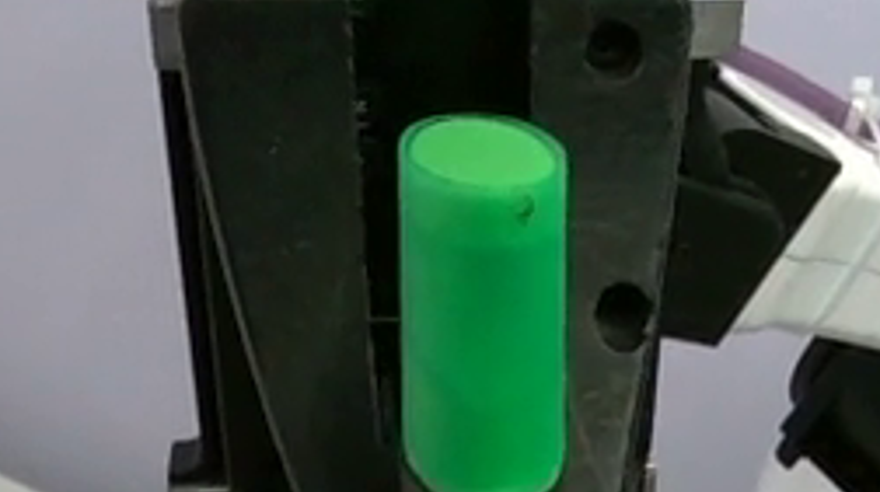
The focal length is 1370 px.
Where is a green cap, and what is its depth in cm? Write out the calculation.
Pixel: (483, 179)
Opposite edges: (403, 312), (563, 312)
Apparent size = 563 - 403 = 160 px
True size ≈ 1.5 cm
Depth = focal length × true size / apparent size = 1370 × 1.5 / 160 = 12.8 cm
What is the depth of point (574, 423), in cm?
17.1
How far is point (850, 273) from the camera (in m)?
0.396
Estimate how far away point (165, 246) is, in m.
0.837
